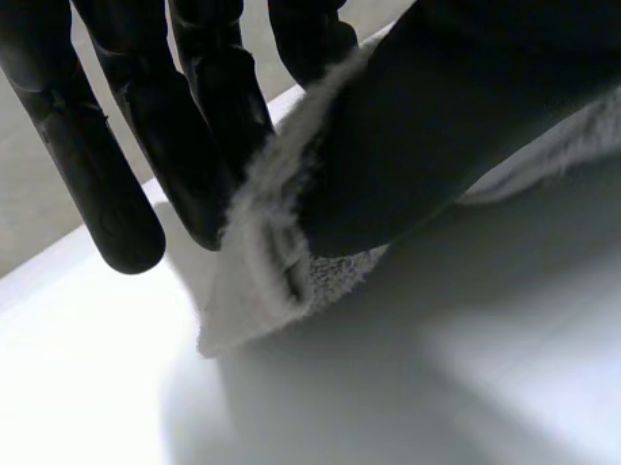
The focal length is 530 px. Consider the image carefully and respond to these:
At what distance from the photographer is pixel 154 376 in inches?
10.11

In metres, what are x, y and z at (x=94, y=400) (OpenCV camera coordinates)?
(-0.111, 0.086, 0.262)

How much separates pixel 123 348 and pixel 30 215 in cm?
37.3

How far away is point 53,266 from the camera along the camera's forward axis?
1.673ft

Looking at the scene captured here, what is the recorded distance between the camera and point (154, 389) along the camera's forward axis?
0.248 meters

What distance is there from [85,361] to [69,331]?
0.171 ft

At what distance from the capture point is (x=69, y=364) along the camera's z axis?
305 mm

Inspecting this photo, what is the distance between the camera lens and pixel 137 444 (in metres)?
0.223

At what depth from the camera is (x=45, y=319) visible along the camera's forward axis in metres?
0.376

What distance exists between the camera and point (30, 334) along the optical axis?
36.7cm

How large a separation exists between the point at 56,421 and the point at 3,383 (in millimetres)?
90

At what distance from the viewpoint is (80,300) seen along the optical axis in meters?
0.377

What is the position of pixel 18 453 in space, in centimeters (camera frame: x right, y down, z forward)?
(-14.6, 11.1, 25.2)

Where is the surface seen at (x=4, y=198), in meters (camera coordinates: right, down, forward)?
(-0.339, -0.038, 0.571)

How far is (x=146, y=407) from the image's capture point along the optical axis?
240mm

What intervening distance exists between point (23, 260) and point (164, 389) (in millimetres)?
437
